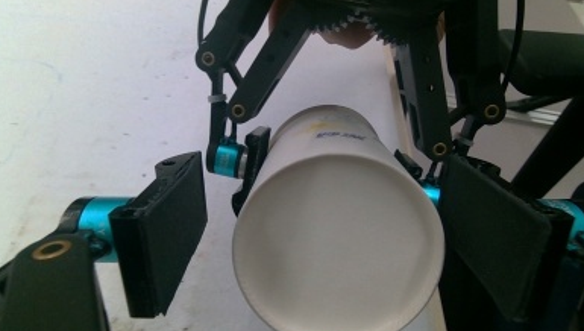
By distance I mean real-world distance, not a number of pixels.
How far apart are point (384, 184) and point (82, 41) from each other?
0.365 m

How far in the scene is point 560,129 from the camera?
1.231 feet

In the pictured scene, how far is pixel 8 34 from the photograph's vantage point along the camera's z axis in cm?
32.2

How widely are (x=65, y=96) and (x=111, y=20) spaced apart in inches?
4.73

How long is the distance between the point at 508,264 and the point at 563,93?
11.77 inches

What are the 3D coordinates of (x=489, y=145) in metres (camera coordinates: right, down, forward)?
(0.652, -0.068, 1.080)

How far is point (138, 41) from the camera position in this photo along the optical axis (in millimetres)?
332

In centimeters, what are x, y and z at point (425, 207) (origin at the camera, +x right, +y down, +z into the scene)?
(3.0, 0.9, 7.4)

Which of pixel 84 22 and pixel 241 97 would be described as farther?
pixel 84 22

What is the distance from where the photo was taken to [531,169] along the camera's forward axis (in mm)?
420

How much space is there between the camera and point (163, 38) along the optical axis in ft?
1.111

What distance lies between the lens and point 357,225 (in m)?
0.075

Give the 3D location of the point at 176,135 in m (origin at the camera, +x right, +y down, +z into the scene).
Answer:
(-0.092, -0.024, 0.263)

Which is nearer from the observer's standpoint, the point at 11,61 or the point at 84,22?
the point at 11,61

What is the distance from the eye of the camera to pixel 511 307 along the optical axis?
2.83 inches

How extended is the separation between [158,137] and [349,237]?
8.81 inches

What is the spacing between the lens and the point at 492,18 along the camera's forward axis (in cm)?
11.4

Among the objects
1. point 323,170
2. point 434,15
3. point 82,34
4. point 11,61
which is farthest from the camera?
point 82,34

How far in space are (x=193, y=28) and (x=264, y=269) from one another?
1.119ft

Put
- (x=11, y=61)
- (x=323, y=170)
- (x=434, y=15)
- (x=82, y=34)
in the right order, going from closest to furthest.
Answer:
(x=323, y=170) → (x=434, y=15) → (x=11, y=61) → (x=82, y=34)

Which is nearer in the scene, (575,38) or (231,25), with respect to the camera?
(231,25)

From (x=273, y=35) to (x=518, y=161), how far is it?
46.26 inches

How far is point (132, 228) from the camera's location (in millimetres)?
68
